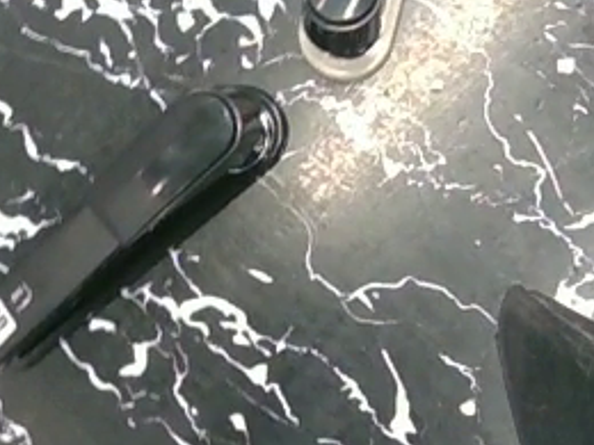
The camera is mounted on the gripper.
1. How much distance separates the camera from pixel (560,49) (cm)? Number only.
34.6
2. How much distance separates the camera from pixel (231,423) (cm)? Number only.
36.2
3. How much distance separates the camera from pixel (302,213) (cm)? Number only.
35.8
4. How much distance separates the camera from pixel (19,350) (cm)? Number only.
34.7
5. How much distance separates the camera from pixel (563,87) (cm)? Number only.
34.6
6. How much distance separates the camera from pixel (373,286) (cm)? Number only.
35.5
